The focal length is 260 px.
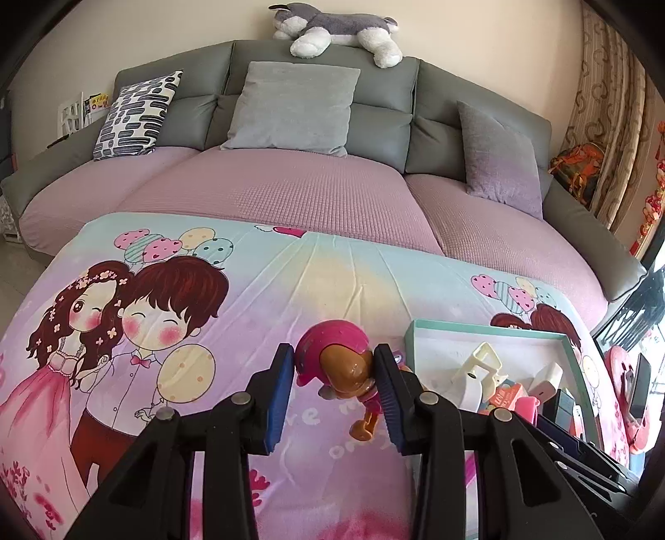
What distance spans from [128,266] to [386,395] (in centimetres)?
36.2

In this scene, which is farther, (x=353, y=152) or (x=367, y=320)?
(x=353, y=152)

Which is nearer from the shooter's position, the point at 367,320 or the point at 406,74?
the point at 367,320

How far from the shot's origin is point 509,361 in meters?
0.261

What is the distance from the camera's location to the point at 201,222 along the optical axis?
383 millimetres

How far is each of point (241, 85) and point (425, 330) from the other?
1100mm

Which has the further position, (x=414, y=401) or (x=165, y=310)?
(x=165, y=310)

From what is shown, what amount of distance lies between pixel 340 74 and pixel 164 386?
96.4 cm

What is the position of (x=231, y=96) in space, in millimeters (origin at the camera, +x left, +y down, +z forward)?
(405, -768, 764)

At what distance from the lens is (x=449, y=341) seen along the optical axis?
276 millimetres

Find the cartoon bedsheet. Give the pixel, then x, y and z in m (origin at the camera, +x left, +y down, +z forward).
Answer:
[249,291], at (0.096, 0.006, 0.289)

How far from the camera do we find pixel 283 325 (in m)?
0.266

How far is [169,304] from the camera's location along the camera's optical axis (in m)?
0.252

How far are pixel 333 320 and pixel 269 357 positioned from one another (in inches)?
5.58

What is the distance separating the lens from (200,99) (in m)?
0.736

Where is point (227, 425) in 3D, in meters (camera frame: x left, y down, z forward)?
(0.032, 0.043, 0.066)

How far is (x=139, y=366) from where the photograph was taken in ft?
0.647

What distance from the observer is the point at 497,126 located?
674mm
